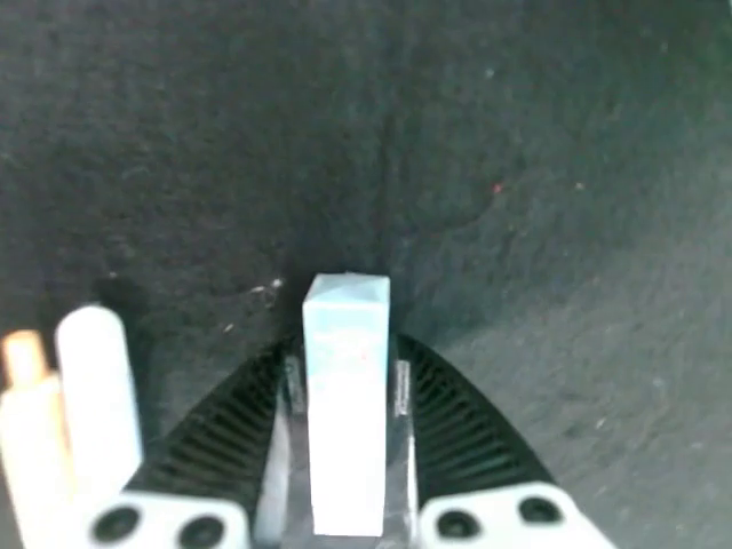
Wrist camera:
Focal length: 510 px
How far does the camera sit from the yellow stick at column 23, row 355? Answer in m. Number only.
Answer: 0.110
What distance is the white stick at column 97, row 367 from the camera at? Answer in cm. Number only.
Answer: 11.0
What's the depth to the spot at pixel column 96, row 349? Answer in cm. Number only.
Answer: 10.9
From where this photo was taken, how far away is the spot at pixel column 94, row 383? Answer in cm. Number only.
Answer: 11.0
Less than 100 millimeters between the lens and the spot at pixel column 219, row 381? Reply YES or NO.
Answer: NO
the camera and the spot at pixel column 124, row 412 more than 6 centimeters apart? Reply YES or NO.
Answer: YES
